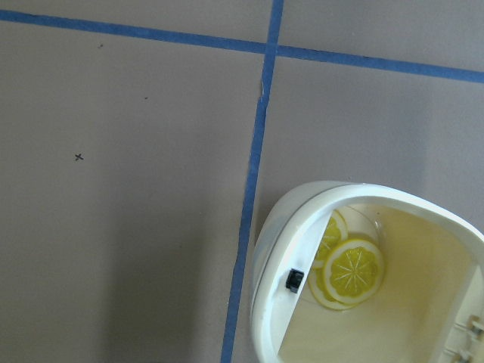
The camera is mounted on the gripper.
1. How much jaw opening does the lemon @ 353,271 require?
5.5 centimetres
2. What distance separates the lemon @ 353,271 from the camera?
32.4 centimetres
